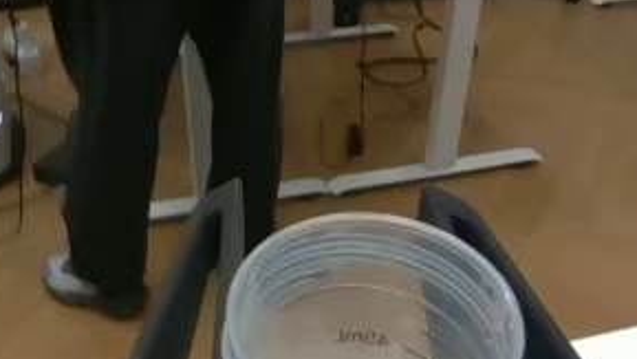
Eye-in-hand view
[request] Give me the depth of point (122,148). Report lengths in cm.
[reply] 116 centimetres
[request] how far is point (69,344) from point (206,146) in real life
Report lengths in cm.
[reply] 51 centimetres
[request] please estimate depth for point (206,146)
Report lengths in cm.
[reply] 156 centimetres
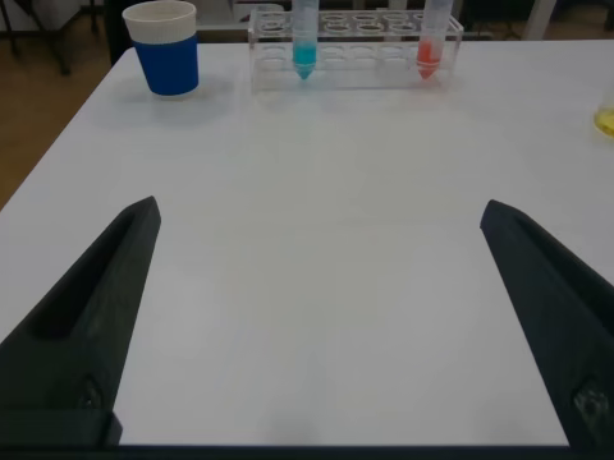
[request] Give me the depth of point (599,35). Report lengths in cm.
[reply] 276 centimetres
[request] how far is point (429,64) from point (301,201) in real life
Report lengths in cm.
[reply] 26 centimetres
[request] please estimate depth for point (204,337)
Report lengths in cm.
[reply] 25 centimetres
